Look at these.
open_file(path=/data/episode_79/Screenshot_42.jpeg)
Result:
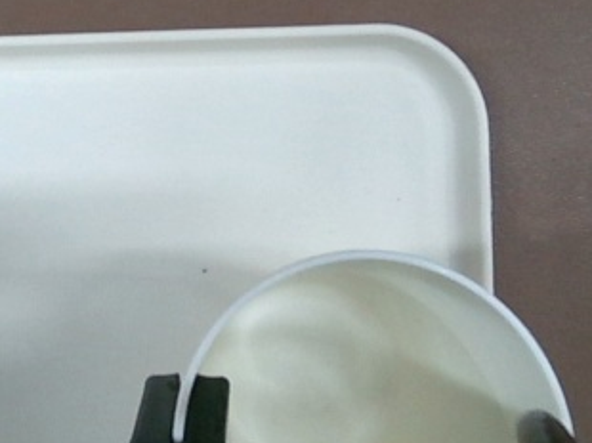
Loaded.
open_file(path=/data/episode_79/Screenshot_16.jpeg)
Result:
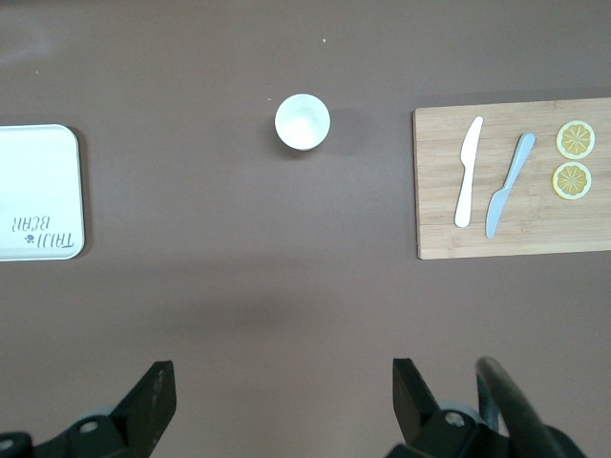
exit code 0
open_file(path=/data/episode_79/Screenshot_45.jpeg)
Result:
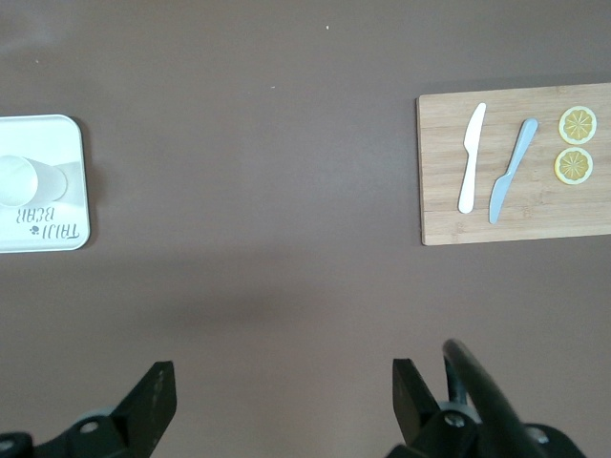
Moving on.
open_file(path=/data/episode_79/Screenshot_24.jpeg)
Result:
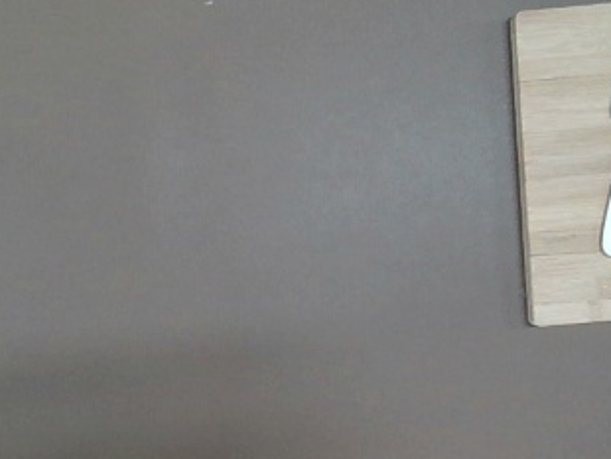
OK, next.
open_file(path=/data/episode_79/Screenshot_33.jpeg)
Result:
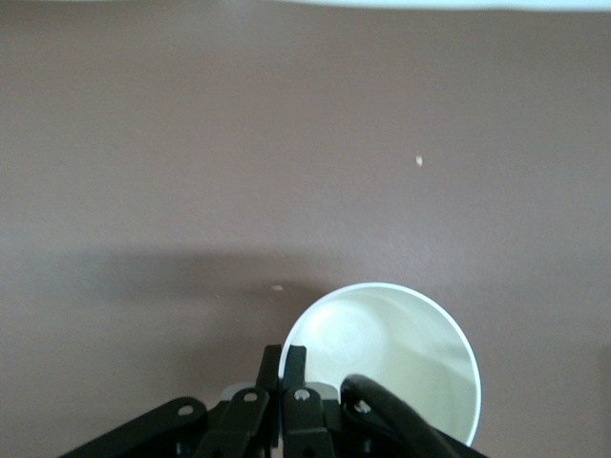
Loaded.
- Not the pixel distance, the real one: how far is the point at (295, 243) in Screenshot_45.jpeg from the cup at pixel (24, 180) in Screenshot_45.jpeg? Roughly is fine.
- I'd say 44cm.
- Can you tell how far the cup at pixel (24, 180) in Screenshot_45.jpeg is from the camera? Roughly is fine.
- I'd estimate 58cm.
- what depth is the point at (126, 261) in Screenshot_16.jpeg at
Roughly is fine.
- 61cm.
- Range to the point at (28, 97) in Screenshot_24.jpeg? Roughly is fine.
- That's 61cm.
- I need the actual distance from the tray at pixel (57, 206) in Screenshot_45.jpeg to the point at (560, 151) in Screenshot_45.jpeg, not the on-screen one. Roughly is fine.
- Straight line: 82cm.
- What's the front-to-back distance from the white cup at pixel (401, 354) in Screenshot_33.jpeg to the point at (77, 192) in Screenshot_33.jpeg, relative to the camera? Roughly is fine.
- The point at (77, 192) in Screenshot_33.jpeg sits 6cm further back.
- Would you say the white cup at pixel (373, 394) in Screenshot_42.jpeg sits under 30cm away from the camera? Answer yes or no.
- yes
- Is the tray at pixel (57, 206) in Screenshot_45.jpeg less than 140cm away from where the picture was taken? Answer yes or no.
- yes
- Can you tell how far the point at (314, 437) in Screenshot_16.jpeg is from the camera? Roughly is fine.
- It's about 62cm away.
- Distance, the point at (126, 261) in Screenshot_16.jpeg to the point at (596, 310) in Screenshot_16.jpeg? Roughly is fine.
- Close to 78cm.
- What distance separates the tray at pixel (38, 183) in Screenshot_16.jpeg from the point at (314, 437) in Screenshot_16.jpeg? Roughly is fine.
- Approximately 63cm.
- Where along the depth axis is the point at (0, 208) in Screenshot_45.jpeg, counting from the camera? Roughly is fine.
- About 61cm.
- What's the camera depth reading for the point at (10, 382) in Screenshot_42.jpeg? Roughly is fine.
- Close to 24cm.
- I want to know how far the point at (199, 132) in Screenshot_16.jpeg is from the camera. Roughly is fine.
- Somewhere near 60cm.
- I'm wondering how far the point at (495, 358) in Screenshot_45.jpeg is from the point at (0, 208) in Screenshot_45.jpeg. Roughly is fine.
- I get 87cm.
